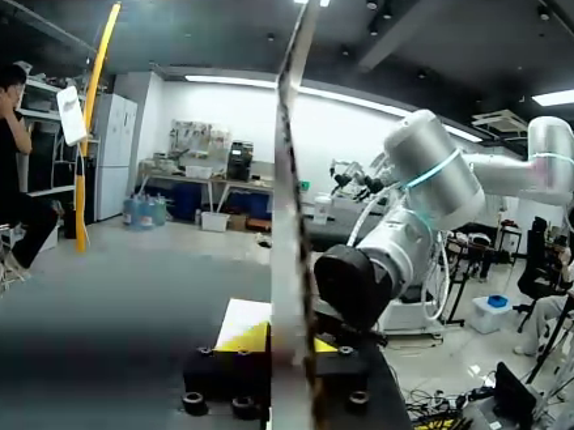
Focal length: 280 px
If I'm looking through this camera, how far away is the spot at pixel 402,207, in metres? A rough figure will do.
I'd estimate 0.43 metres.
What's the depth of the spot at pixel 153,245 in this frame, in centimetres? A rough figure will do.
Close to 295 centimetres.
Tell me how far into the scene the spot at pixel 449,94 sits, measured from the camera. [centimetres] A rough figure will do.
Around 457 centimetres.
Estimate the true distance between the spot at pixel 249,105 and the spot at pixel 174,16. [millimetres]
The distance is about 2150 millimetres.
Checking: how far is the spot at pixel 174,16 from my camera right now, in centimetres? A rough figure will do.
It's roughly 312 centimetres from the lens.
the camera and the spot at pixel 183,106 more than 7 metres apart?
Nope.
